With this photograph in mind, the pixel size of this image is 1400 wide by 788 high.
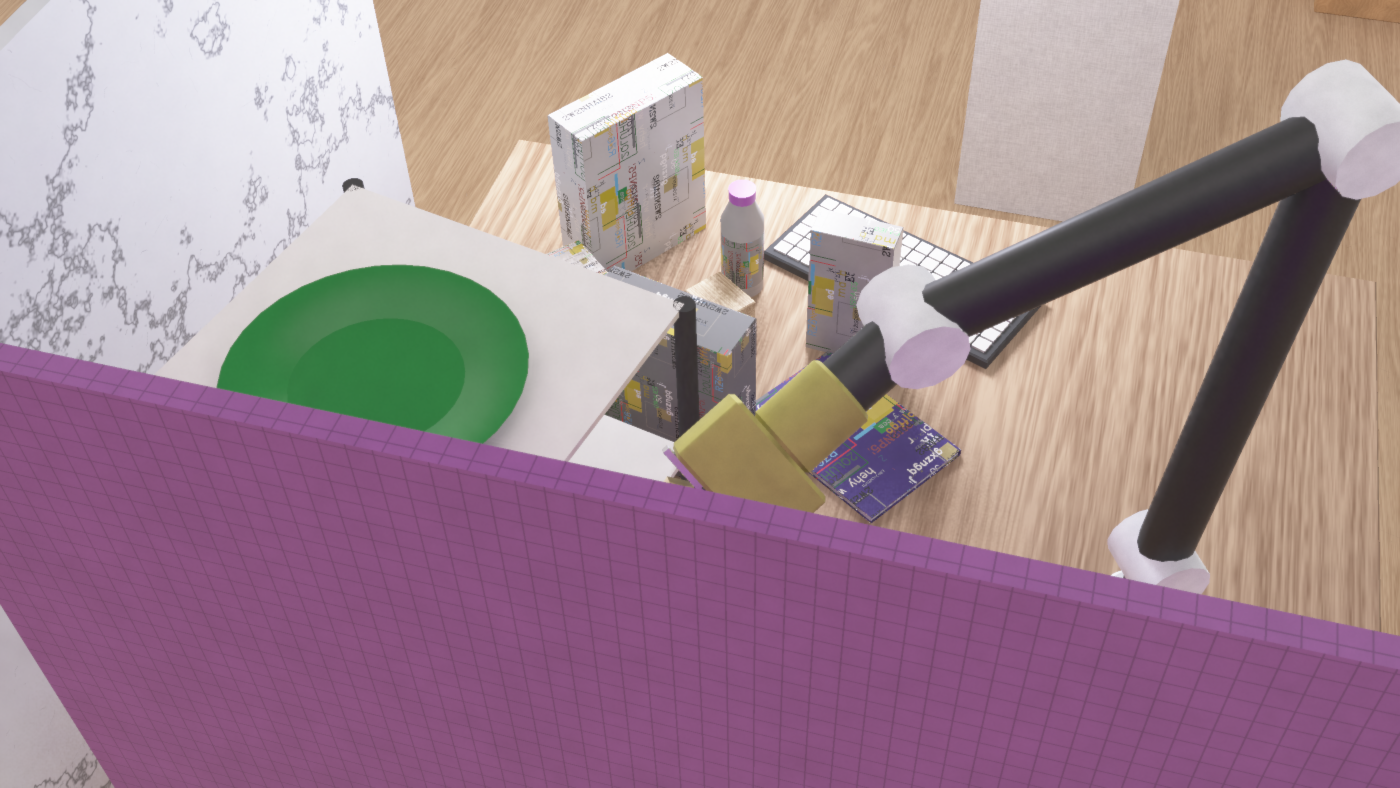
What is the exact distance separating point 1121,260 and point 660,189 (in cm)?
75.7

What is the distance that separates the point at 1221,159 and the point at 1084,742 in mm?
427

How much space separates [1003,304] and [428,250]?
482 mm

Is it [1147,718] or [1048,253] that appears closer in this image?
[1147,718]

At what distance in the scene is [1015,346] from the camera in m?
1.700

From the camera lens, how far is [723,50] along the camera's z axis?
343.6cm

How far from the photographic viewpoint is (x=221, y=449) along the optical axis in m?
0.890

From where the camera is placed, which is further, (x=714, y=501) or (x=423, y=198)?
(x=423, y=198)

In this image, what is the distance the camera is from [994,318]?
1122 millimetres

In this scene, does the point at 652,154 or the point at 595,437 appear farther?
the point at 652,154

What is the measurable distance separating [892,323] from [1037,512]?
488mm

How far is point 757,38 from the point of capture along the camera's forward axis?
346.4 centimetres

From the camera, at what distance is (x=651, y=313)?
1.227 meters

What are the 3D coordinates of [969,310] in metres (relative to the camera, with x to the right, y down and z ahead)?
(0.196, -0.061, 1.119)

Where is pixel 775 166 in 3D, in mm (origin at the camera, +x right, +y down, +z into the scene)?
(155, -468, 3158)

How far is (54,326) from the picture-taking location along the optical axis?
4.577 ft

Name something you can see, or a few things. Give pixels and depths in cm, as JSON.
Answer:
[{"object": "bottle", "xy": [743, 238], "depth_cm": 169.3}, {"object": "box", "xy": [844, 273], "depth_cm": 160.4}]

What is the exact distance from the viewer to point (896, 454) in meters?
1.587
